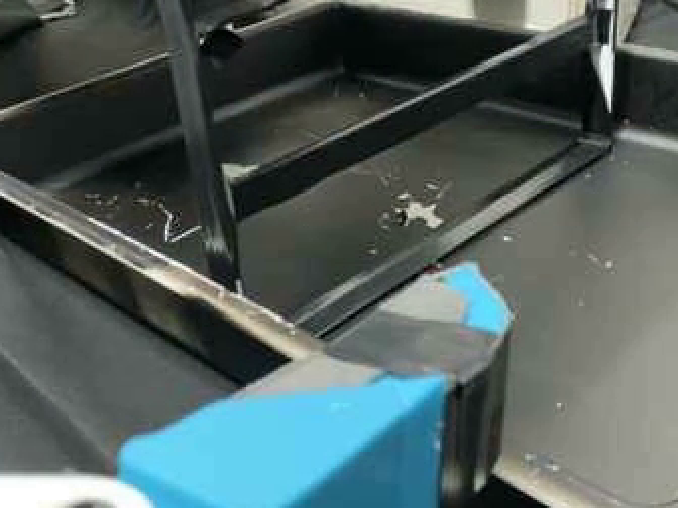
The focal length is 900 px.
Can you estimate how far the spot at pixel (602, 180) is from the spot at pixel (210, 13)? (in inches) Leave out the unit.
9.5
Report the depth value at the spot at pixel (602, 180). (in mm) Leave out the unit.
436
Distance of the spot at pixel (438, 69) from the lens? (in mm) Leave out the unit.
551
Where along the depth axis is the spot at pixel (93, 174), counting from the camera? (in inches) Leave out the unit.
19.4
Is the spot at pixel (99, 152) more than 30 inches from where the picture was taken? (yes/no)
No
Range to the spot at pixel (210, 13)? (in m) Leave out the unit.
0.264
